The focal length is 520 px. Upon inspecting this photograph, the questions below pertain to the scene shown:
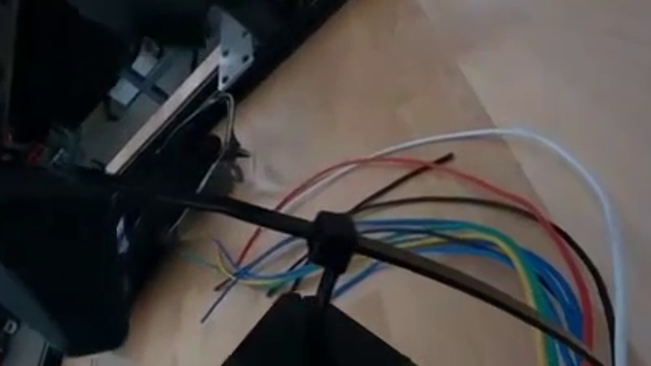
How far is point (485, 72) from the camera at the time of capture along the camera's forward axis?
301 mm

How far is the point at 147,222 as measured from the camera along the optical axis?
1.301ft

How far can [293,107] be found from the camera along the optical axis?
0.436m

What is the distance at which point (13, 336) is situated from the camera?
3441 mm

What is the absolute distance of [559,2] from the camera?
0.293m

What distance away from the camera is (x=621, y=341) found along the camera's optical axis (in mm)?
182

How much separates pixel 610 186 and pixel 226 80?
380mm

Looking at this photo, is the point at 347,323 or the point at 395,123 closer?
the point at 347,323

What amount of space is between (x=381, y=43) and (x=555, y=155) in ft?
0.616

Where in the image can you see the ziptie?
(448,278)

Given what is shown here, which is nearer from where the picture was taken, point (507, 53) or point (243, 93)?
point (507, 53)

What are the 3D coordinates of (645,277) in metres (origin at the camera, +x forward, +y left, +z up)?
(0.189, -0.109, -0.033)

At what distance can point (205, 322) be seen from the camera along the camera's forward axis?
0.357 m

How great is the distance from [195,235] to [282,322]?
0.369 m

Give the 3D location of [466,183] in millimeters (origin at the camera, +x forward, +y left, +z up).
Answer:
(267, -68, -1)

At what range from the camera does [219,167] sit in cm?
40.2

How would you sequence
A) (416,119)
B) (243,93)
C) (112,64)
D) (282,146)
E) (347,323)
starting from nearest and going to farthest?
(347,323) < (112,64) < (416,119) < (282,146) < (243,93)

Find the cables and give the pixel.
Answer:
[498,245]

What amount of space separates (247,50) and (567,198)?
1.200 feet
